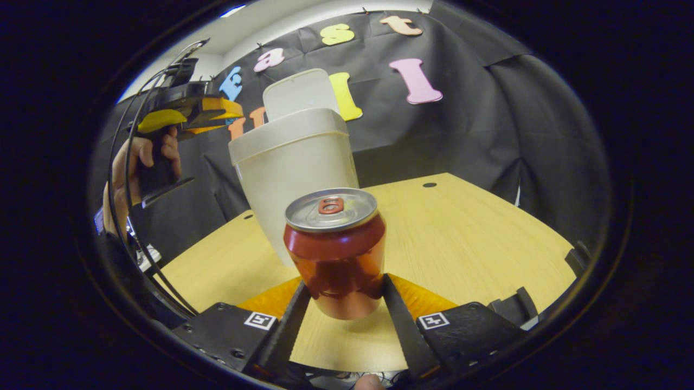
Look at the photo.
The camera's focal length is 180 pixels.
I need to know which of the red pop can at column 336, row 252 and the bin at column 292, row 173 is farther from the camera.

the bin

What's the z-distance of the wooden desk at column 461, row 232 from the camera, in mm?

roughly 282 mm

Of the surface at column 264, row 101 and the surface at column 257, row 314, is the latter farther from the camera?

no

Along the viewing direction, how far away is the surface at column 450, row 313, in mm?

roughly 60 mm

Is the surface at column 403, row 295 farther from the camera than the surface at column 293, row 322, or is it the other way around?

the surface at column 403, row 295

